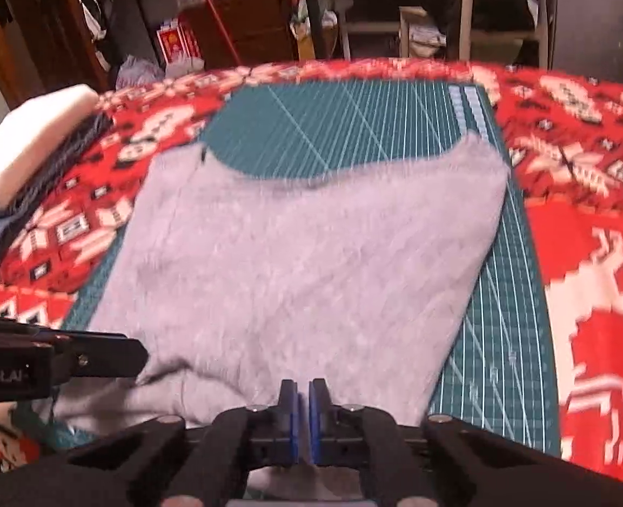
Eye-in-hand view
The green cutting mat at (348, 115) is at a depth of 382 mm.
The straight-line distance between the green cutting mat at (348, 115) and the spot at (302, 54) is 1490 mm.
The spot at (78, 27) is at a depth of 1551 mm.
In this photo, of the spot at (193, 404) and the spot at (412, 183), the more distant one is the spot at (412, 183).
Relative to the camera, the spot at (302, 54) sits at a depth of 1660 mm.
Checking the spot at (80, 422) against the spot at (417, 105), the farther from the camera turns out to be the spot at (417, 105).
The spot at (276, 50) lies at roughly 1664 mm from the camera.
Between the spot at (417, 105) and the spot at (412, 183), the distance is 185 mm.
